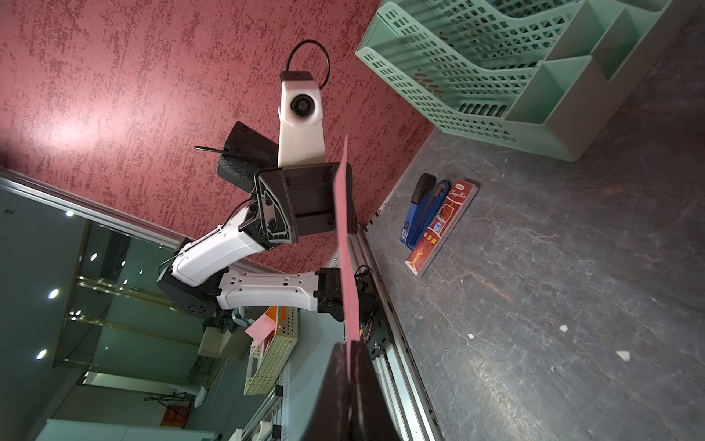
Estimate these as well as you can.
Prompt: Taking depth into account, what's the distance between the red box near 443,224 and the point at 378,108? Report lengths in centimetres.
Response: ~37.3 centimeters

Prompt: Quick one: depth of the point at 629,414? Report lengths in centimetres.
Response: ~22.1 centimeters

Prompt: checking depth order, the red box near 443,224 or the point at 378,108 nearer the camera?
Response: The red box near 443,224

Prompt: How far off is the point at 419,323 from whoever took this picture? Report lengths in centimetres.
Response: ~45.6 centimeters

Prompt: Which sits closer to the camera, the point at 524,104 or the point at 625,233, in this frame?
Response: The point at 625,233

Prompt: Along the viewing direction, how far away is the point at 473,171? Report lengths in centimetres.
Response: ~48.6 centimeters

